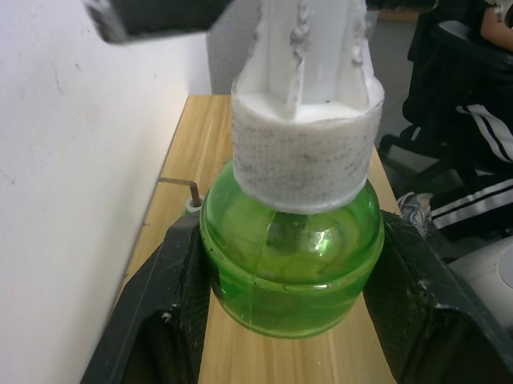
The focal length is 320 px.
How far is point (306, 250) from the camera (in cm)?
6.1
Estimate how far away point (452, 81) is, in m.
0.849
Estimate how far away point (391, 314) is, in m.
0.069
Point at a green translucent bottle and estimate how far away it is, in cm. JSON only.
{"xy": [289, 274], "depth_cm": 6.2}
